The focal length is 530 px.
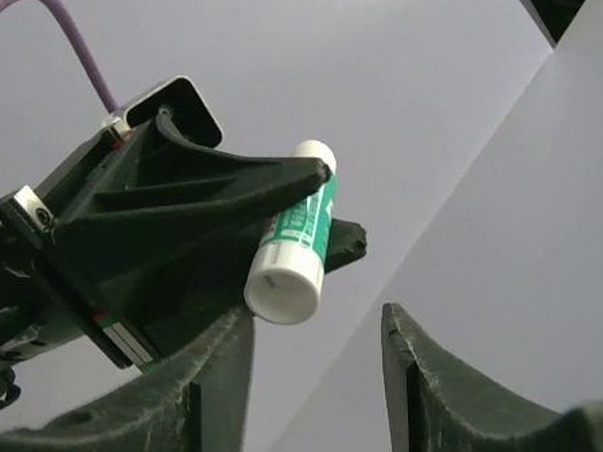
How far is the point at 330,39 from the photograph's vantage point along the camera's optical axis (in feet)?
2.178

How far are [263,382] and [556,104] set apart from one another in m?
0.647

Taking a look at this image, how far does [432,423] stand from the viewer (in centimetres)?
6.5

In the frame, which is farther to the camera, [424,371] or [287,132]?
[287,132]

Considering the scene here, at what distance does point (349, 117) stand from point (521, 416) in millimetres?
682

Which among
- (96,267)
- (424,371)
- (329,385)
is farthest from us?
(329,385)

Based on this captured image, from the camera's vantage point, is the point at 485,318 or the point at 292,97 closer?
the point at 292,97

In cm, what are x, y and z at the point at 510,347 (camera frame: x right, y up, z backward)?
(29.1, -16.9, -70.6)

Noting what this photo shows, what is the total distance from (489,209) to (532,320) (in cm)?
19.5

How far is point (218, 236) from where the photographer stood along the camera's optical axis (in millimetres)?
157

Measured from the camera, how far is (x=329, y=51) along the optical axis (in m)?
0.670

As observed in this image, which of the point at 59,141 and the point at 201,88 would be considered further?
the point at 201,88

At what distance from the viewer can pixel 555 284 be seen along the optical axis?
694 millimetres

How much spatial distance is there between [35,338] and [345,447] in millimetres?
739

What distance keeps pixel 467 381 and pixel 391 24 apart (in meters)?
0.679

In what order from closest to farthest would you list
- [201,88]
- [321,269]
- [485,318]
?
[321,269] < [201,88] < [485,318]

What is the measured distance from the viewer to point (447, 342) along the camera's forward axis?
78.0cm

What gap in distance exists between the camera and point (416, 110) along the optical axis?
2.543 feet

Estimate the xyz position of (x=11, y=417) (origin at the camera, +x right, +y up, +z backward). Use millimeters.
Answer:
(-370, -246, -686)

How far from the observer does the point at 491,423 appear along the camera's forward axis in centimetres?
3.8

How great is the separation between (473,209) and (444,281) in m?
0.126

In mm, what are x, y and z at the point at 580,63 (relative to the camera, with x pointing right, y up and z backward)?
(429, 250, -787)

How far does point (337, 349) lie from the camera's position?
3.043ft
